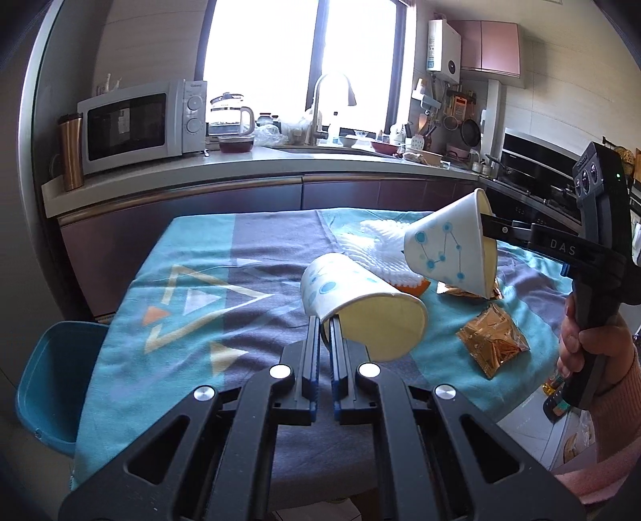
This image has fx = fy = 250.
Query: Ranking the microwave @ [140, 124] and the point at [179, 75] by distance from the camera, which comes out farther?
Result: The point at [179, 75] is the more distant one.
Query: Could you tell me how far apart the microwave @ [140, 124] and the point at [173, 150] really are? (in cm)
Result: The distance is about 14.5 cm.
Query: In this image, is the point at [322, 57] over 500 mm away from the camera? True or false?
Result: True.
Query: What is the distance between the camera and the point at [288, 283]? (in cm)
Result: About 29.0 cm from the camera.
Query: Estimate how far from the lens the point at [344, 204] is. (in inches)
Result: 32.8 in, roughly.
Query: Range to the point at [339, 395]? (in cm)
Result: Its depth is about 7.2 cm.
